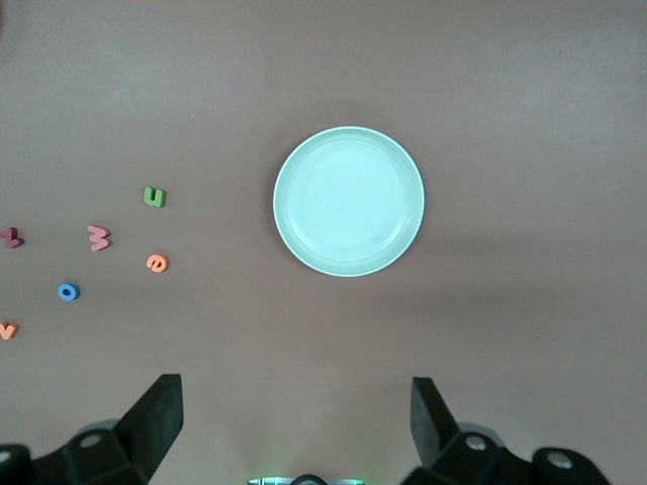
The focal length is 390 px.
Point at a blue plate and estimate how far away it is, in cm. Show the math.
Location: (349, 192)
Edge pixels: (314, 269), (382, 134)
Span in pixels = sqrt((382 - 314)^2 + (269 - 134)^2) = 151 px
Actual span: about 19.9 cm
Depth = focal length * actual span / span in pixels = 390 * 19.9 / 151 = 51.4 cm
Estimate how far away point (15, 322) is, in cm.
57.2
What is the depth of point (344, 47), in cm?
49.0
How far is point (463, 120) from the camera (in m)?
0.515
